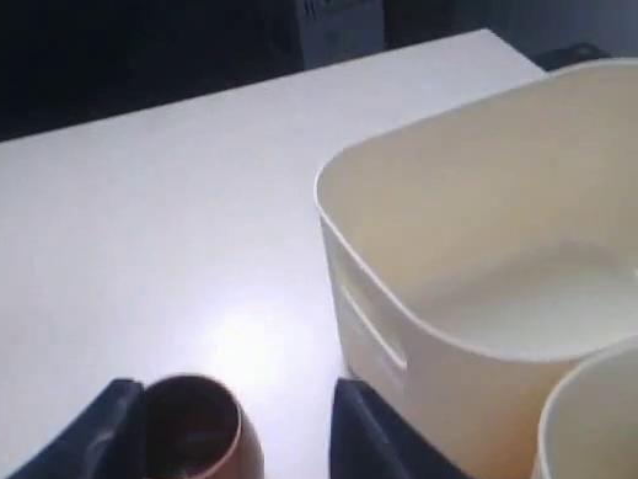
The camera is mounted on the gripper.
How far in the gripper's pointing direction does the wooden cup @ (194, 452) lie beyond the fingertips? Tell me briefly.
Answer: Close to 19.4 cm.
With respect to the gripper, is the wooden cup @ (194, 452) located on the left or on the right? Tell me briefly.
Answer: The wooden cup @ (194, 452)? left.
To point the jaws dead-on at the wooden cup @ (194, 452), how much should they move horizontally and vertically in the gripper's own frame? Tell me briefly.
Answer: Shift 2.5 cm to the left and 15.9 cm down.
